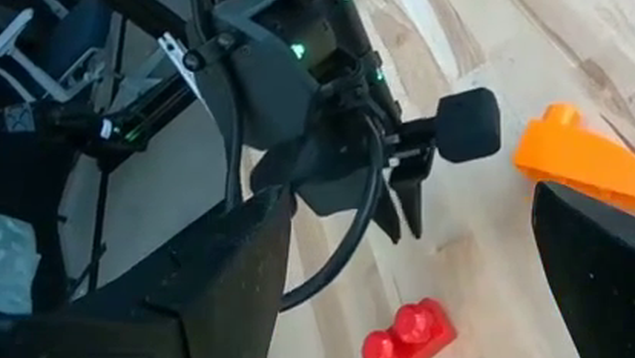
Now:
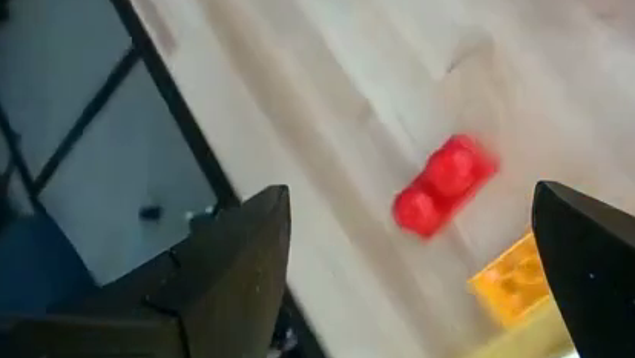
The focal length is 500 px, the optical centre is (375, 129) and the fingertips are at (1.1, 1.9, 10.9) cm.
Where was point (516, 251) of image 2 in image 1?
out of view
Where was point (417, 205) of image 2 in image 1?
[381, 346]
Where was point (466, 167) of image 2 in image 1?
[425, 324]
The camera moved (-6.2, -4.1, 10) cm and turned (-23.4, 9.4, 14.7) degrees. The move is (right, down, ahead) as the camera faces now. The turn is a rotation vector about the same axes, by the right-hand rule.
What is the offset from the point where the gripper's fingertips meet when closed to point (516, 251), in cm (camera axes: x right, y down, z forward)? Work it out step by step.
Match in image 1: out of view, so can't triangulate
Depth by eye ~ 27.6 cm
Right of the camera = (x - centre x) * depth / focal length = (516 - 375) * 27.6 / 500 = 7.8 cm
Down from the camera = (y - centre y) * depth / focal length = (251 - 129) * 27.6 / 500 = 6.7 cm
Offset = (right, down, depth) - fingertips = (7.8, 6.7, 27.6) - (1.1, 1.9, 10.9) = (6.7, 4.8, 16.7) cm
Would closing now pinch that exact spot? no
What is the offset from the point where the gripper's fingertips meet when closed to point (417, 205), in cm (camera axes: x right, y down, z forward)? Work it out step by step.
Match in image 1: (381, 346)
Lens distortion: small
Without the rotation = (381, 346) rotated by (23.4, -9.4, -14.7) degrees = (327, 134)
Shift in x = 327 - 417 = -90 px
Pixels from centre = 327 - 375 = -48 px
Depth = (focal length * move right - pixels from centre * move ahead) / shift = (500 * (-6.2) - (-48) * 10) / (-90) = (-3100 - (-480)) / (-90) = -2620 / (-90) = 29.1 cm
Right of the camera = (x - centre x) * depth / focal length = (417 - 375) * 29.1 / 500 = 2.4 cm
Down from the camera = (y - centre y) * depth / focal length = (205 - 129) * 29.1 / 500 = 4.4 cm
Offset = (right, down, depth) - fingertips = (2.4, 4.4, 29.1) - (1.1, 1.9, 10.9) = (1.3, 2.5, 18.2) cm
Would closing now pinch that exact spot? no
